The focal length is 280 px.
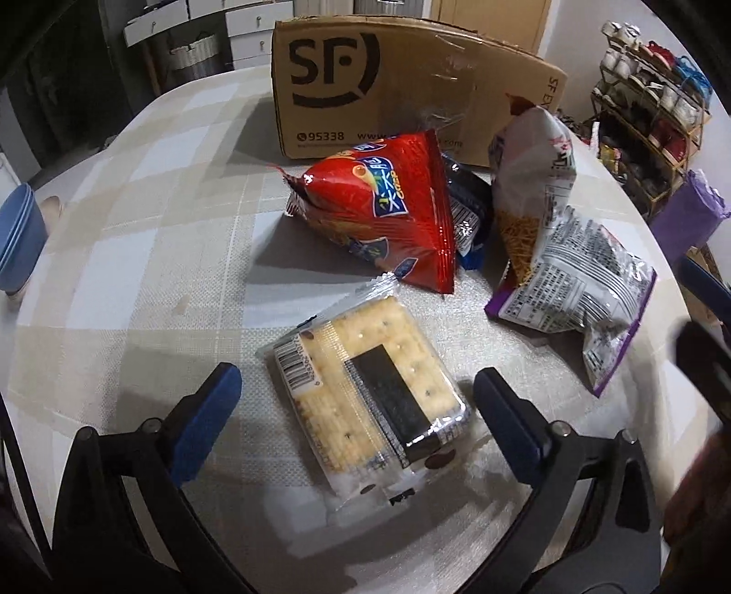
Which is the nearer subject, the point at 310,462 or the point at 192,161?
the point at 310,462

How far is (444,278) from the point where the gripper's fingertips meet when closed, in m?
0.070

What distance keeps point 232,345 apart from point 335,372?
0.069m

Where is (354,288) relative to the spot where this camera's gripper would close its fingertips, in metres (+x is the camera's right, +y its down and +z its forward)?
(-0.004, -0.035, 0.037)

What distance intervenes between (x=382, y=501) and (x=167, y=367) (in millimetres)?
145

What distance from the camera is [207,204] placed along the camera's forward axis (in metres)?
0.207

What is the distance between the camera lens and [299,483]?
4.50 inches

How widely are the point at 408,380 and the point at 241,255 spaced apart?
0.136 m

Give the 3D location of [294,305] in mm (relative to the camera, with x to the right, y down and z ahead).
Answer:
(-39, 10, 163)

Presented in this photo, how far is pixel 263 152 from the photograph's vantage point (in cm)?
24.1

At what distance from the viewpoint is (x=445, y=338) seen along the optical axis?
0.504ft

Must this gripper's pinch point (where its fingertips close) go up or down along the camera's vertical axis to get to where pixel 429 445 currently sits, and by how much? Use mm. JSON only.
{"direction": "down", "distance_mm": 34}

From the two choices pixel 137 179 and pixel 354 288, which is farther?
pixel 137 179

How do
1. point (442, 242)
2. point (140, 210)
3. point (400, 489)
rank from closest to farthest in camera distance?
point (400, 489) < point (442, 242) < point (140, 210)

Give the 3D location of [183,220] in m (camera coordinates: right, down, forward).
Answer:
(-0.149, -0.057, 0.198)

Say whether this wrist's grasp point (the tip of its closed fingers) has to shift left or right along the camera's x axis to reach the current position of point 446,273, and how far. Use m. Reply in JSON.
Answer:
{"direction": "right", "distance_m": 0.050}

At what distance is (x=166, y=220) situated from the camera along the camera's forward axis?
19.9 cm

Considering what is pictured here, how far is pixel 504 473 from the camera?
0.114 metres

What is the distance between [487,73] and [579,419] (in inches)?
9.86

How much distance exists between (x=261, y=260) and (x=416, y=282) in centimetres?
10.2

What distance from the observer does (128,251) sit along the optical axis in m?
0.182

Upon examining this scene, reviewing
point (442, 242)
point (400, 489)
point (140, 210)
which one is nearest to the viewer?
point (400, 489)

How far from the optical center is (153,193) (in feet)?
0.718

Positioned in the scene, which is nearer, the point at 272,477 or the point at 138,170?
the point at 272,477

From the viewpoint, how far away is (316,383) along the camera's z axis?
119 mm

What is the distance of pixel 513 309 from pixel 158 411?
8.81 inches

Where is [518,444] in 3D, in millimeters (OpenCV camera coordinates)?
(55, 55, 76)
